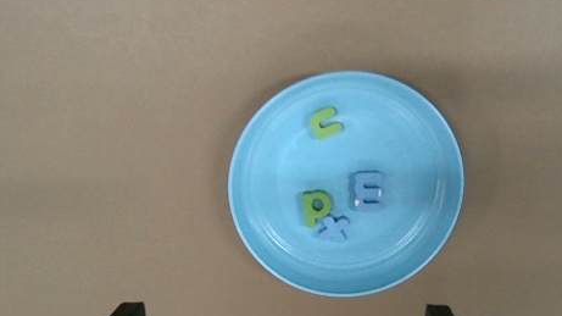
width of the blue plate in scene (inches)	7.8
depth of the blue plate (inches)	16.7
